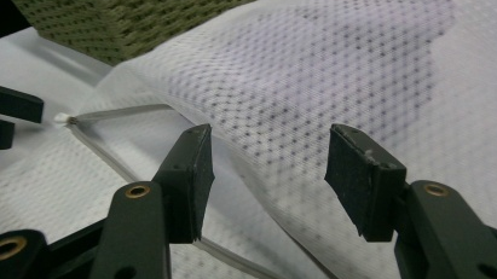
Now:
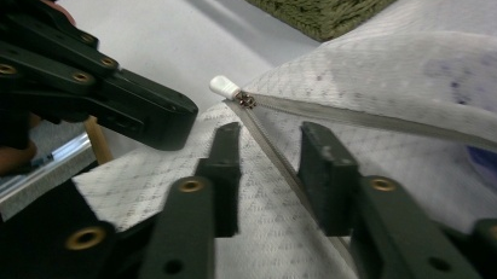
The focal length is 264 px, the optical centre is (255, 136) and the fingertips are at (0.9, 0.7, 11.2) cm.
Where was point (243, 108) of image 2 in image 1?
[71, 125]
